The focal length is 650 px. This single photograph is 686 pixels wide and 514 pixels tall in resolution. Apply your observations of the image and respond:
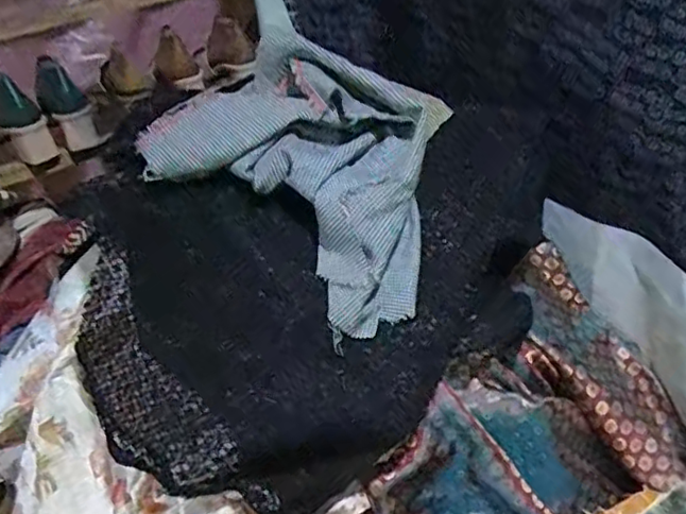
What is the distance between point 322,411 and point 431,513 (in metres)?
0.198

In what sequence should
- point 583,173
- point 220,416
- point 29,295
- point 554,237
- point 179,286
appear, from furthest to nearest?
point 29,295, point 554,237, point 583,173, point 179,286, point 220,416

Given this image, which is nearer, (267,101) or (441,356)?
(441,356)

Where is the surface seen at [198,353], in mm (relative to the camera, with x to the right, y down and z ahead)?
(-146, 97, 661)

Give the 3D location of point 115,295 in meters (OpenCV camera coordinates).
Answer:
(-0.253, 0.043, 0.728)

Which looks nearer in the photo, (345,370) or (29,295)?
(345,370)

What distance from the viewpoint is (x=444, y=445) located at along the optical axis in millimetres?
707

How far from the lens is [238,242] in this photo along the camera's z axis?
0.712 metres

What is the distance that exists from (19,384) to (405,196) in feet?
1.908

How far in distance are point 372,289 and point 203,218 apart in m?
0.208

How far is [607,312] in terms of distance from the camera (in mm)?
933

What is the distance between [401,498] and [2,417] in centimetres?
54.1

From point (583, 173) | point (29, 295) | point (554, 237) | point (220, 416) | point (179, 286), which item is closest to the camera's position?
point (220, 416)

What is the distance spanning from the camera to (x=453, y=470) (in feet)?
2.357

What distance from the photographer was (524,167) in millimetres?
774

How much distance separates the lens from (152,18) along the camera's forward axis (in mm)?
1185

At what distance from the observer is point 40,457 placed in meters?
0.801

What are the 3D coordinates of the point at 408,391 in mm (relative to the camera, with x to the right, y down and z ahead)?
(66, 136, 662)

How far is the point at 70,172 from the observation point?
1.101 metres

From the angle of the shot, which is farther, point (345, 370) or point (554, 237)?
point (554, 237)

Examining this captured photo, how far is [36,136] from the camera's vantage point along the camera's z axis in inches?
39.37

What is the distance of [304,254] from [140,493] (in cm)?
31.3

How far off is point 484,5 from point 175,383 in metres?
0.683
